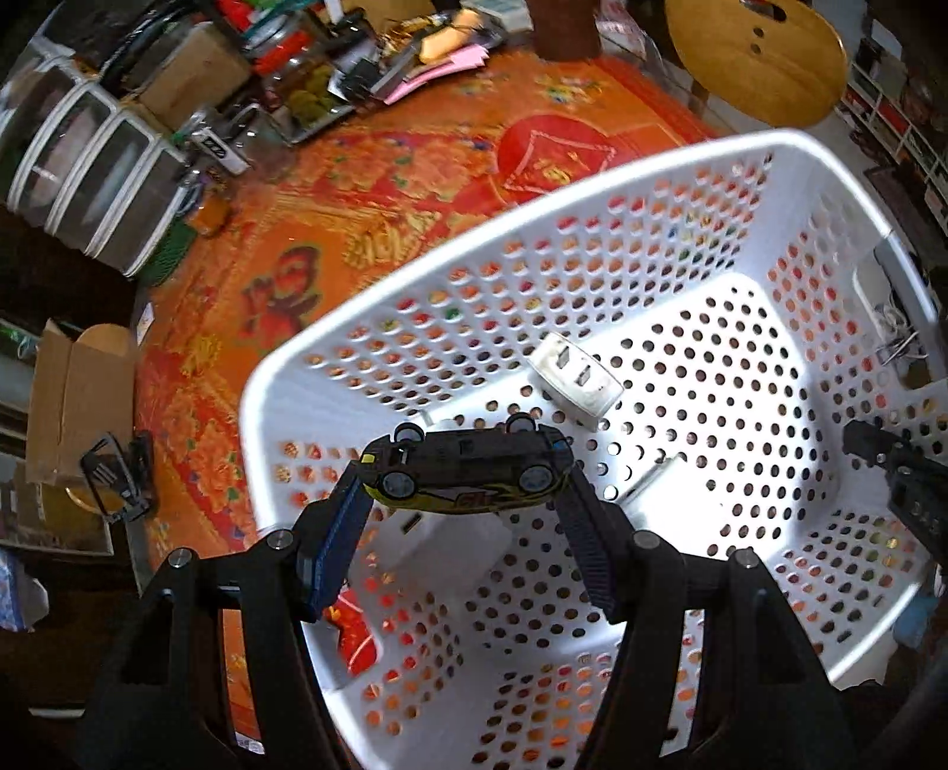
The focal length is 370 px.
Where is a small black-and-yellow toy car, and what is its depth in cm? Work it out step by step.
Position in the image: (466, 477)
Endpoints: (358, 476), (573, 457)
Size in the image = sqrt((573 - 358)**2 + (476 - 457)**2) = 216 px
Real size ~ 6.3 cm
Distance = focal length * real size / size in the image = 370 * 6.3 / 216 = 10.8 cm
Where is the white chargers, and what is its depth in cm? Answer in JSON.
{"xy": [577, 382], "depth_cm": 16.6}
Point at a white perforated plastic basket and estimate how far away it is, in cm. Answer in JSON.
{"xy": [592, 196], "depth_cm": 11.8}
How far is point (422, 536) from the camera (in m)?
0.16
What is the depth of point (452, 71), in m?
0.35
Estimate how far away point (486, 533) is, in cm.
18.1
